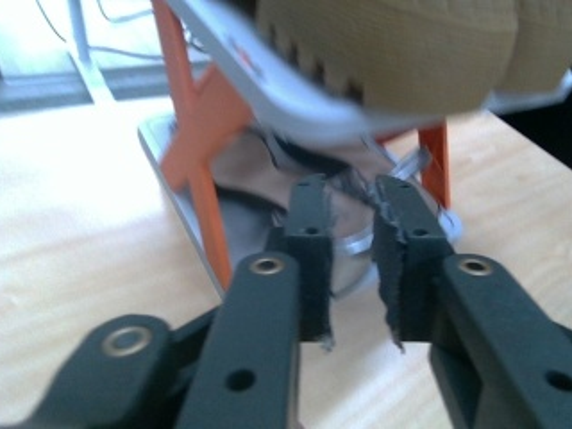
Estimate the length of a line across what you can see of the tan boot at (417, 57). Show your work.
Actual span ≈ 9.6 cm
Edge pixels: (286, 57), (508, 57)
Span in pixels = 508 − 286 = 222 px
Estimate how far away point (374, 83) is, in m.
0.154
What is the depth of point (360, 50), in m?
0.147
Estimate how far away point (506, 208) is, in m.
0.442
